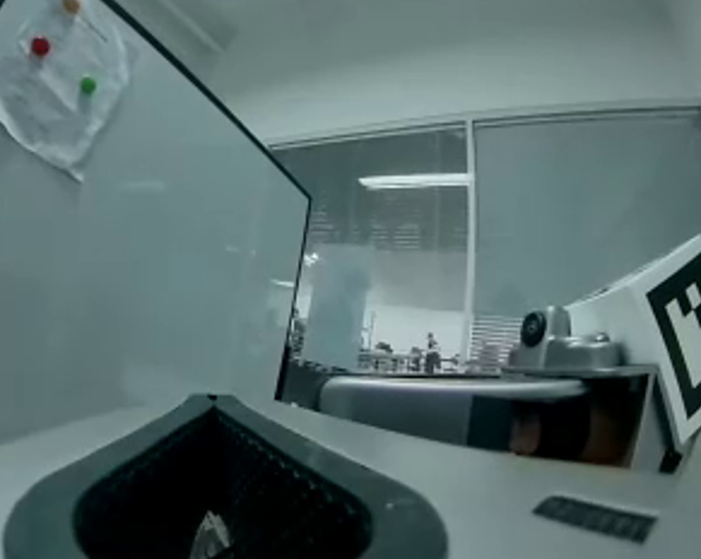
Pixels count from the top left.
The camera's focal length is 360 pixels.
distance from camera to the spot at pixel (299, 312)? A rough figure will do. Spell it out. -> seven feet
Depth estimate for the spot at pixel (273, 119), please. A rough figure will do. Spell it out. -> eight feet
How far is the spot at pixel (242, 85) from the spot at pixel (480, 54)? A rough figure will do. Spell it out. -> five feet
